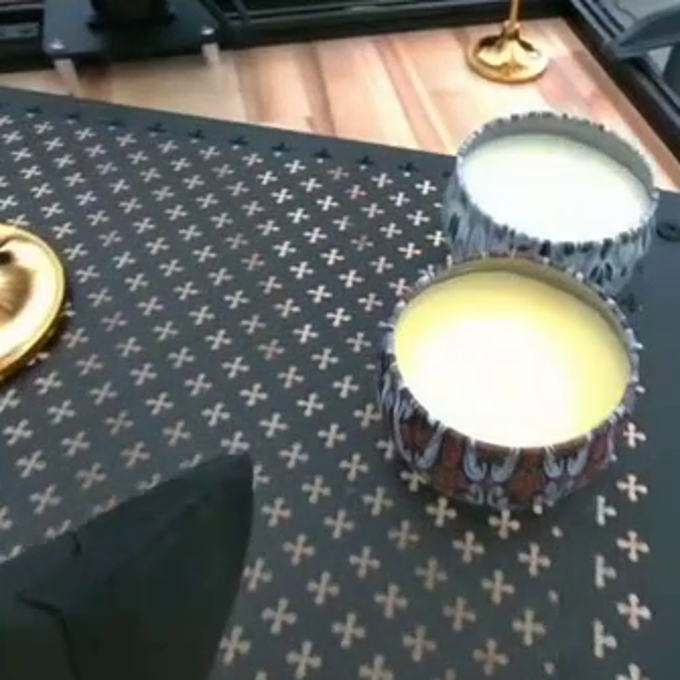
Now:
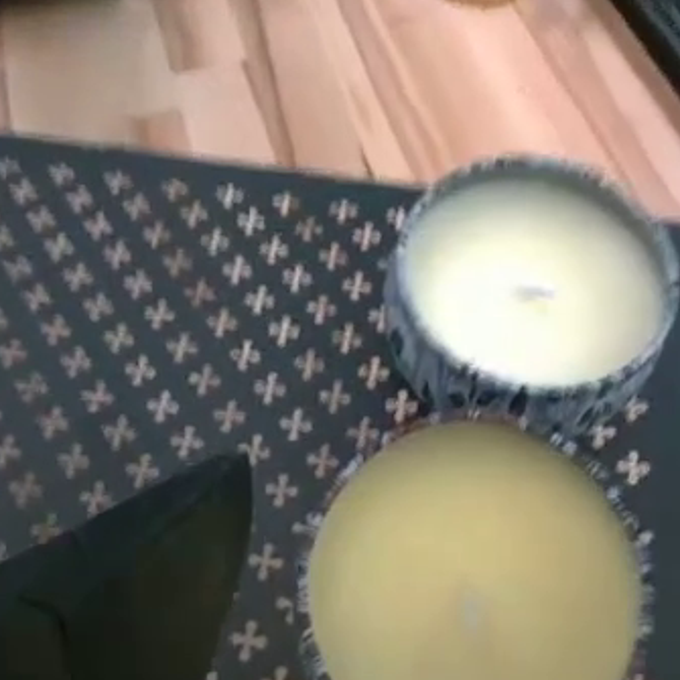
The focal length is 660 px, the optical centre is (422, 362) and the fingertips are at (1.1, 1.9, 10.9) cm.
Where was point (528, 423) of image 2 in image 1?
[550, 260]
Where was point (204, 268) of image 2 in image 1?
[273, 213]
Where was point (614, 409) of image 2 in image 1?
[613, 276]
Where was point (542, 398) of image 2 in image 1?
[561, 249]
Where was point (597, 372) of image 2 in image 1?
[601, 237]
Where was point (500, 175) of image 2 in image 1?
[531, 127]
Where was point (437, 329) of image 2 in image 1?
[479, 210]
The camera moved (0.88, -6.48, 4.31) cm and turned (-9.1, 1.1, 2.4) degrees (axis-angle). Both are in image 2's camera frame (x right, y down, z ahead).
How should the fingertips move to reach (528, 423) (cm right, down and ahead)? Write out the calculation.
Match in image 1: (550, 260)
Lens distortion: small
With the camera's turn undone = (550, 260) rotated by (9.1, -1.1, -2.4) degrees = (535, 144)
Shift in y = 144 − 423 = -279 px
Pixels from centre = 144 − 362 = -218 px
Depth = (focal length × move down − pixels from centre × move ahead) ÷ shift = (660 × (-6.48) − (-218) × 4.31) ÷ (-279) = (-4276.8 − (-939.58)) ÷ (-279) = -3337.22 ÷ (-279) = 12.0 cm
Right of the camera = (x − centre x) × depth ÷ focal length = (528 − 422) × 12.0 ÷ 660 = 1.9 cm
Down from the camera = (y − centre y) × depth ÷ focal length = (423 − 362) × 12.0 ÷ 660 = 1.1 cm
Offset = (right, down, depth) − fingertips = (1.9, 1.1, 12.0) − (1.1, 1.9, 10.9) = (0.8, -0.8, 1.1) cm
Between the fingers? maybe
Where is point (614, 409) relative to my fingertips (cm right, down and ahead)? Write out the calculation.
Match in image 1: (613, 276)
Lens distortion: small
With the camera's turn undone = (613, 276) rotated by (9.1, -1.1, -2.4) degrees = (600, 159)
Shift in y = 159 − 409 = -250 px
Pixels from centre = 159 − 362 = -203 px
Depth = (focal length × move down − pixels from centre × move ahead) ÷ shift = (660 × (-6.48) − (-203) × 4.31) ÷ (-250) = (-4276.8 − (-874.93)) ÷ (-250) = -3401.87 ÷ (-250) = 13.6 cm
Right of the camera = (x − centre x) × depth ÷ focal length = (614 − 422) × 13.6 ÷ 660 = 4.0 cm
Down from the camera = (y − centre y) × depth ÷ focal length = (409 − 362) × 13.6 ÷ 660 = 1.0 cm
Offset = (right, down, depth) − fingertips = (4.0, 1.0, 13.6) − (1.1, 1.9, 10.9) = (2.9, -0.9, 2.7) cm
Between the fingers? no
